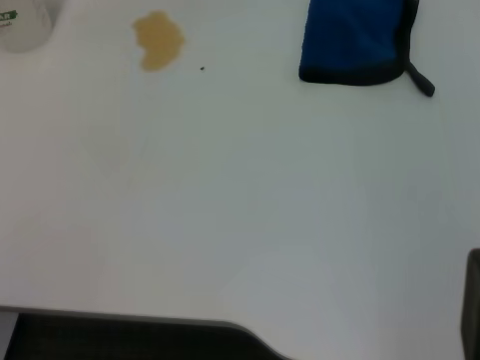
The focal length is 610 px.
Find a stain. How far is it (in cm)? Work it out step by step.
Location: (159, 36)
Endpoints: (137, 44), (181, 35)
Size in pixels = √((181 - 137)² + (44 - 35)²) = 45 px
Actual size ≈ 4.4 cm
Distance = focal length × actual size / size in pixels = 610 × 4.4 / 45 = 59.6 cm
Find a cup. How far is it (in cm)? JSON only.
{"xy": [22, 25], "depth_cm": 58.5}
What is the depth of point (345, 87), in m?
0.576
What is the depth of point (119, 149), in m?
0.548
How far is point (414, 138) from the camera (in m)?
0.543
